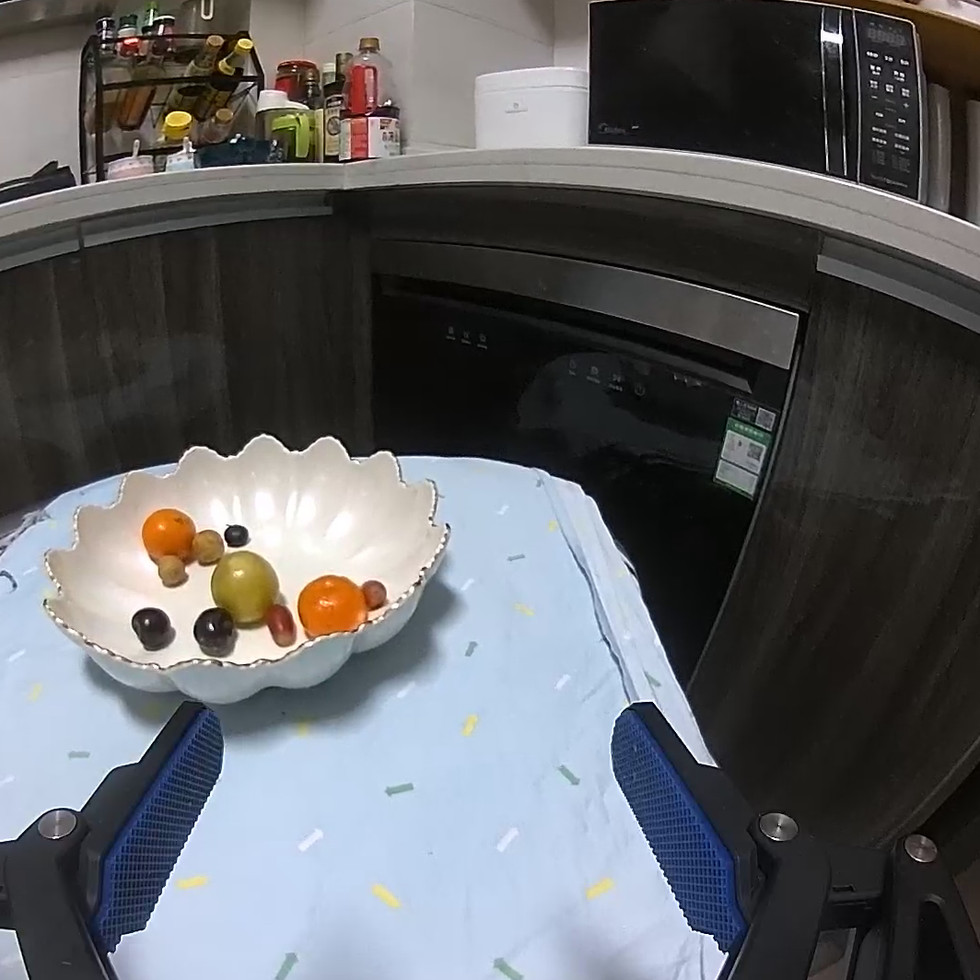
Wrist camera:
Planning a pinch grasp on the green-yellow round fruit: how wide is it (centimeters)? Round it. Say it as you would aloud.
Five centimetres.
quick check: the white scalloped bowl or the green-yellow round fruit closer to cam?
The green-yellow round fruit.
